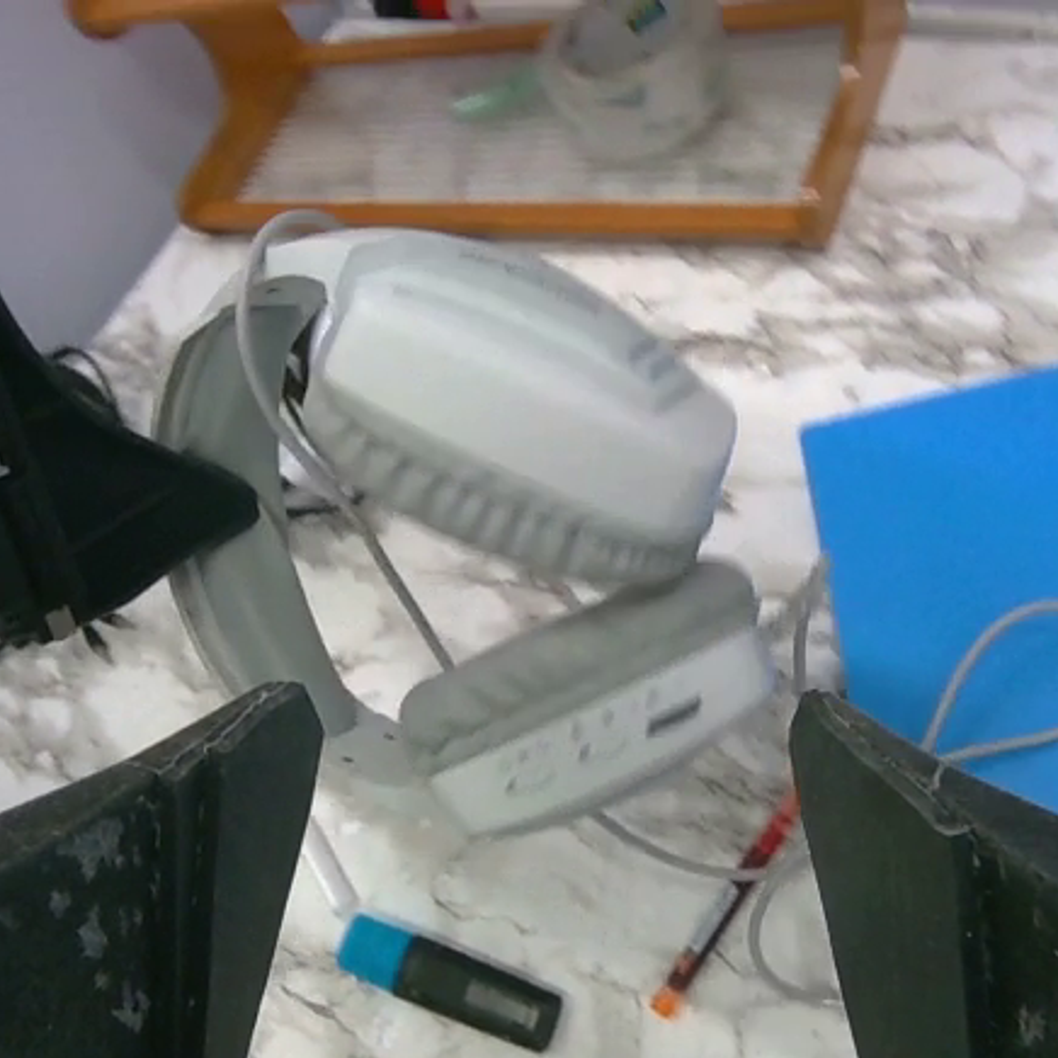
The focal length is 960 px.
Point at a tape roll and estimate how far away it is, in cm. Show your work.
Location: (634, 74)
Edge pixels: (539, 81), (729, 81)
Size in pixels = 729 - 539 = 190 px
Actual size: about 11.4 cm
Depth = focal length * actual size / size in pixels = 960 * 11.4 / 190 = 57.6 cm
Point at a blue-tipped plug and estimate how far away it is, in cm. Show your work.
Location: (399, 959)
Edge pixels: (436, 1013), (463, 951)
Size in pixels = sqrt((463 - 436)^2 + (1013 - 951)^2) = 68 px
Actual size: about 2.7 cm
Depth = focal length * actual size / size in pixels = 960 * 2.7 / 68 = 38.1 cm
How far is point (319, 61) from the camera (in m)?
0.775
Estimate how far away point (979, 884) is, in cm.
7.9
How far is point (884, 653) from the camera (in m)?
0.401
